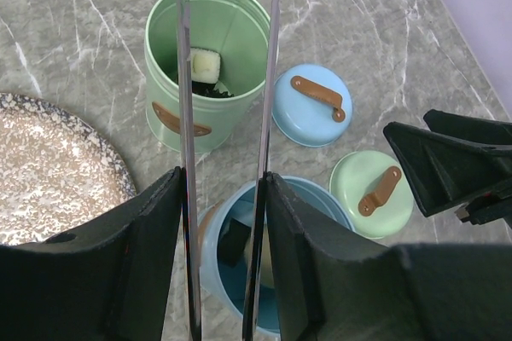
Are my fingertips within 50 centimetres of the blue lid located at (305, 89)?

yes

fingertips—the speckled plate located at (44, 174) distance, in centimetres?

26.2 centimetres

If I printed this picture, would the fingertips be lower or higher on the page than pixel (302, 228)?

higher

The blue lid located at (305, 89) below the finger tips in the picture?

no

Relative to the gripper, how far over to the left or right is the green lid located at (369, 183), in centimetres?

right: 16.3 centimetres

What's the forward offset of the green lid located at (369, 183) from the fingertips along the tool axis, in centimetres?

13.6 centimetres

